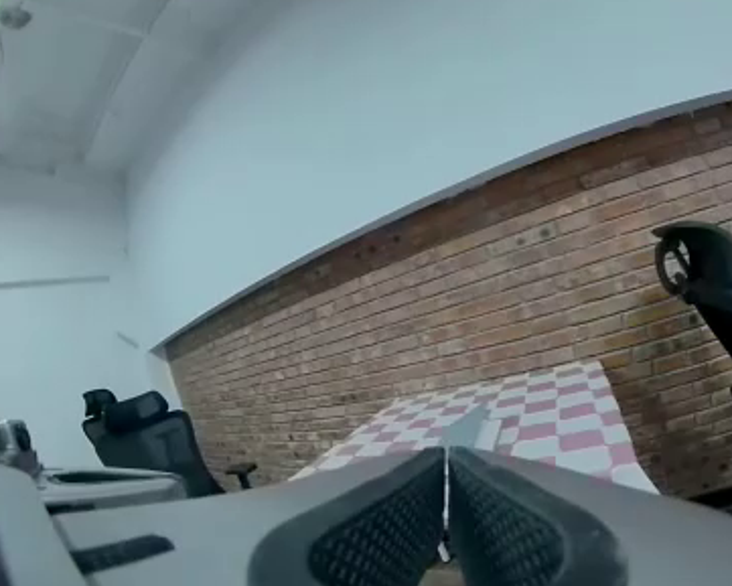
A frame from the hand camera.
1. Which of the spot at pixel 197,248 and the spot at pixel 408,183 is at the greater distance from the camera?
the spot at pixel 197,248
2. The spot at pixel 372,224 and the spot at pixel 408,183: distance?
roughly 199 millimeters
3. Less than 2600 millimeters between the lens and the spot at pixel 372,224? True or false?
true
